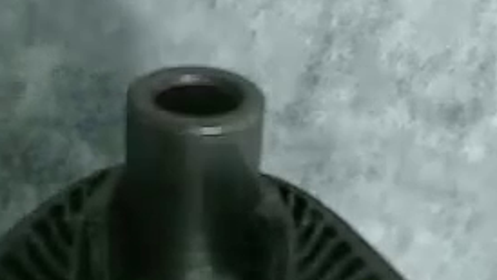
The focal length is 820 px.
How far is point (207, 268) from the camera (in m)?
0.108
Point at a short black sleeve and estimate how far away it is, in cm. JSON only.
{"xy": [193, 148], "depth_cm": 10.0}
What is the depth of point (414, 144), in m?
0.167
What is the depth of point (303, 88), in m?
0.165
